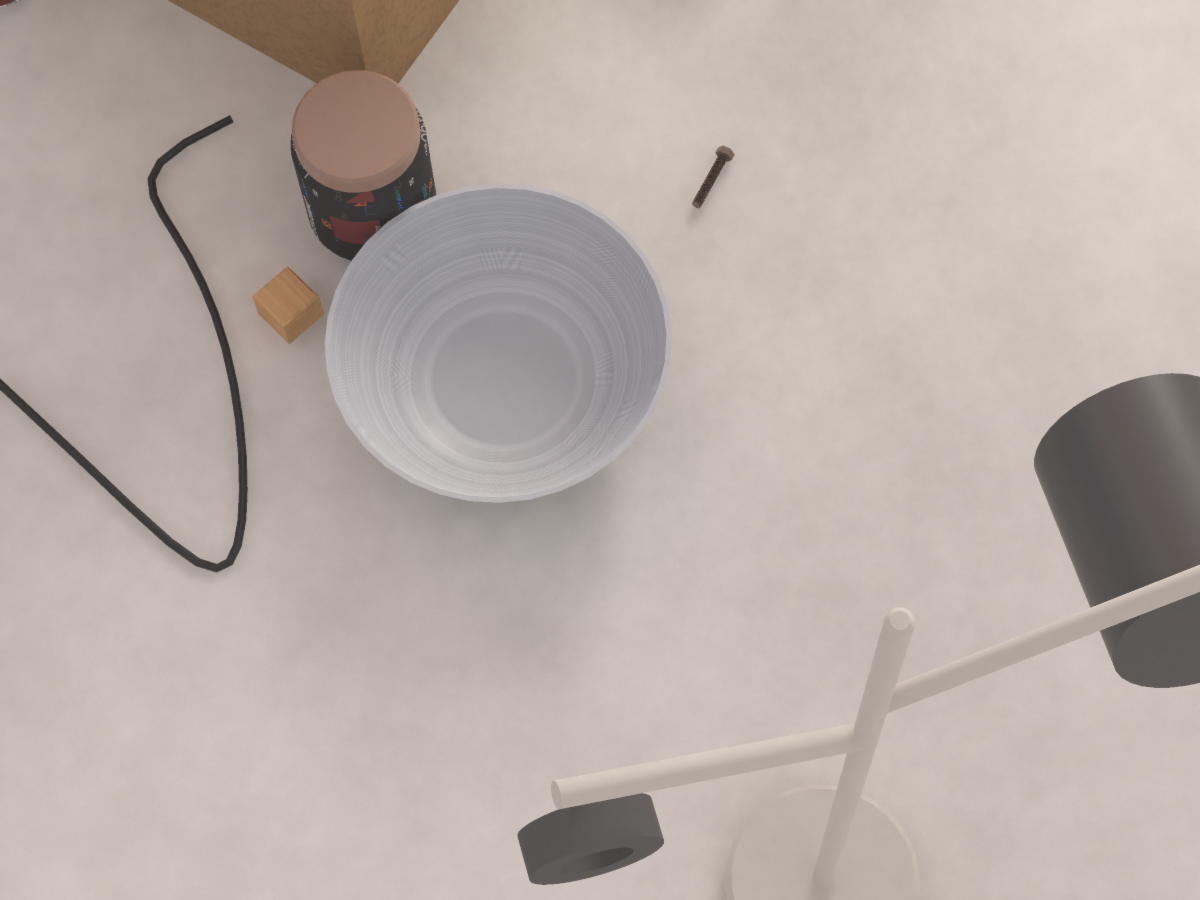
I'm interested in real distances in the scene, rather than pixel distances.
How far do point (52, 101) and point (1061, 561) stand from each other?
25.32 inches

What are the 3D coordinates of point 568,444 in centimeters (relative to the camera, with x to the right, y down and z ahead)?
(-1.7, -0.3, 146.6)

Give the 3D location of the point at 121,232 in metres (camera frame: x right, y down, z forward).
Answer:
(-0.276, -0.126, 1.529)

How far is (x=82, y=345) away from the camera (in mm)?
1504

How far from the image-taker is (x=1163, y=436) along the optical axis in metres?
1.058

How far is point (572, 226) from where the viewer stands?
1477 millimetres

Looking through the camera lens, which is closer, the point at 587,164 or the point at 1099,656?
the point at 1099,656

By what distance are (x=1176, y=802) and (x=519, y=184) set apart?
1.601 feet

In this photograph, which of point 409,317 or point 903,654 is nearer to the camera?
point 903,654

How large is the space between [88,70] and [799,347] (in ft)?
1.486

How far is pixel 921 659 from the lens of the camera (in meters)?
1.430

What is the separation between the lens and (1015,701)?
1420mm

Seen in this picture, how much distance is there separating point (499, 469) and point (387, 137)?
191 mm

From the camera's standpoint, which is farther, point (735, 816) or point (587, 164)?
point (587, 164)

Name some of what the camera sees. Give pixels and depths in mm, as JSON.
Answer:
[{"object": "jar", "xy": [358, 157], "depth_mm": 1429}, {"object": "block", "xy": [288, 305], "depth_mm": 1482}]

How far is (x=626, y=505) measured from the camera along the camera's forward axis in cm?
146.4

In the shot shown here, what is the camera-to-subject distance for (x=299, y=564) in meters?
1.455

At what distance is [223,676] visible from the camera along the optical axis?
1433 millimetres
